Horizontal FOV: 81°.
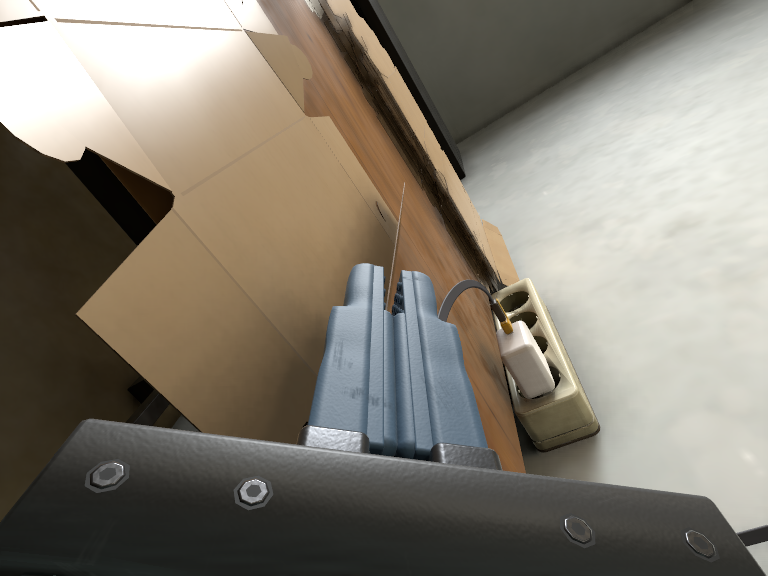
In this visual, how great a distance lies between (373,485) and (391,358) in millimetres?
45

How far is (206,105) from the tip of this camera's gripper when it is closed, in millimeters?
93

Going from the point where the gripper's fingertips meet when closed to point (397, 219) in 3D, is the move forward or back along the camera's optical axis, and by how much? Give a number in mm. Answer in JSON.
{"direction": "forward", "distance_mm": 178}

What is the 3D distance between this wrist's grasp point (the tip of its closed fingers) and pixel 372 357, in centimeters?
5.2

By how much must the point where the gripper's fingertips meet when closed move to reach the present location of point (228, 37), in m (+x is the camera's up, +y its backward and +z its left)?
(0.119, -0.051, 0.071)

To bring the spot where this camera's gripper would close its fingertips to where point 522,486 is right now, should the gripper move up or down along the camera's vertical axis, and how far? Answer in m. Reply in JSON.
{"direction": "down", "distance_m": 0.023}

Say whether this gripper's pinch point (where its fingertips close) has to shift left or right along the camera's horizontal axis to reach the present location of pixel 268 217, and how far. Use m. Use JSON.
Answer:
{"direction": "left", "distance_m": 0.041}

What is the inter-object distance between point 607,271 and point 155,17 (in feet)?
1.727

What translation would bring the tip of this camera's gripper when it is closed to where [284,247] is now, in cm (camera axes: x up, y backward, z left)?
(2.0, -0.7, 3.6)

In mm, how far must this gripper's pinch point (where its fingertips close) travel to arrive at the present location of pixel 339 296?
33

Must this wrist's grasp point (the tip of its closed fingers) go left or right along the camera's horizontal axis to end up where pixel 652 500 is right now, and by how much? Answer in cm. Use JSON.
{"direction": "right", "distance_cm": 4.0}

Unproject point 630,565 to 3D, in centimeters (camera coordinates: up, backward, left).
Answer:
(-3.5, -5.8, -3.1)

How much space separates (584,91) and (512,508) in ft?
5.269

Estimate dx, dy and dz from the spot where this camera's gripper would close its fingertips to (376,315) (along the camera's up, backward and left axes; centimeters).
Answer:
(-0.2, 3.4, 0.2)

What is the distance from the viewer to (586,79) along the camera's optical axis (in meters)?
1.537

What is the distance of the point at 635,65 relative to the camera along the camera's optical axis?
1312 millimetres

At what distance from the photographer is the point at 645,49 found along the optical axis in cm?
140.9

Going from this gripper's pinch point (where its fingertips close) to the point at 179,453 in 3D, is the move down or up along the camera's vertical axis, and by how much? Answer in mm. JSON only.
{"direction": "down", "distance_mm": 17}

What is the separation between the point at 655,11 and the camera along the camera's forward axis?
1659mm

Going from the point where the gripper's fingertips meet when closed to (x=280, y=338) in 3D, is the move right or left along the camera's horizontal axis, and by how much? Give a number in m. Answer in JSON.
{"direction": "left", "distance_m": 0.031}
